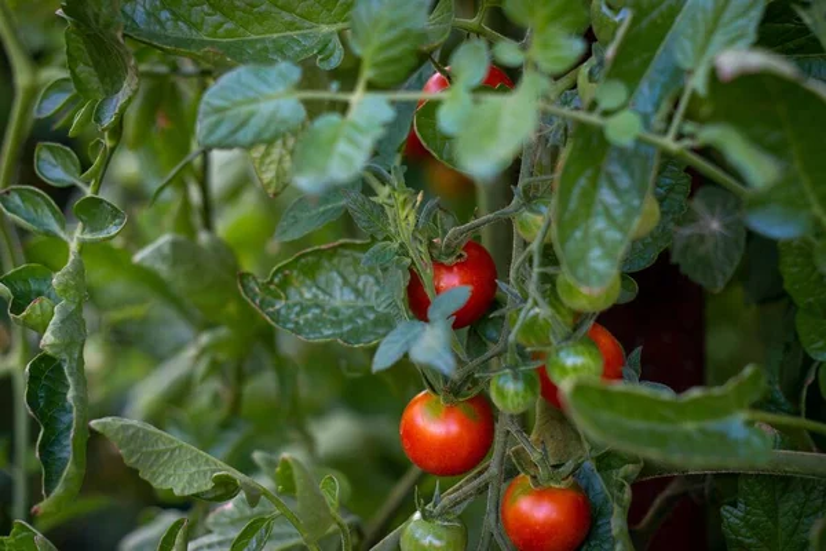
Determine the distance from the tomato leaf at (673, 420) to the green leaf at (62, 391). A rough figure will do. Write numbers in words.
twenty-four centimetres

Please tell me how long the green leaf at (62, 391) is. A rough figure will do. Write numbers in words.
ten centimetres

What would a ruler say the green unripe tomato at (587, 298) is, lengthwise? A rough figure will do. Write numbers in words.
two centimetres

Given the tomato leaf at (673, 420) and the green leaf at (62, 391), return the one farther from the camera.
the green leaf

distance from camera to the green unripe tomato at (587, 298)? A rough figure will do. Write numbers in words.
forty-eight centimetres

